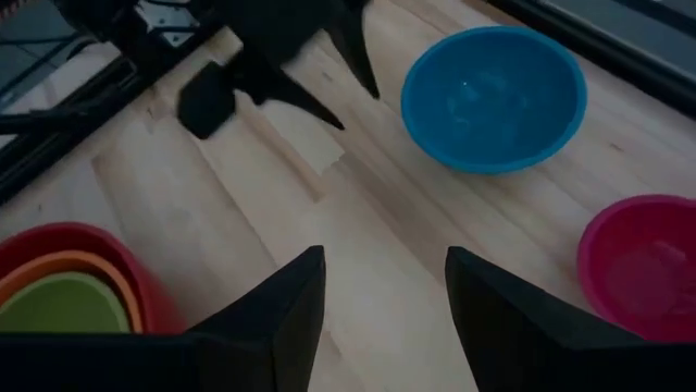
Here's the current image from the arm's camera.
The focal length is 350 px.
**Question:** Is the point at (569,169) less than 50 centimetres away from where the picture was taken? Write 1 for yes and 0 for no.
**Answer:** 1

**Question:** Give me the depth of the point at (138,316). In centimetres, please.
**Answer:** 28 centimetres

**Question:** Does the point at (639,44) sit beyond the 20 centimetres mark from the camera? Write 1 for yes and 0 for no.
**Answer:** 1

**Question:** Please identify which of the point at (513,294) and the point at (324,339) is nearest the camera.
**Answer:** the point at (513,294)

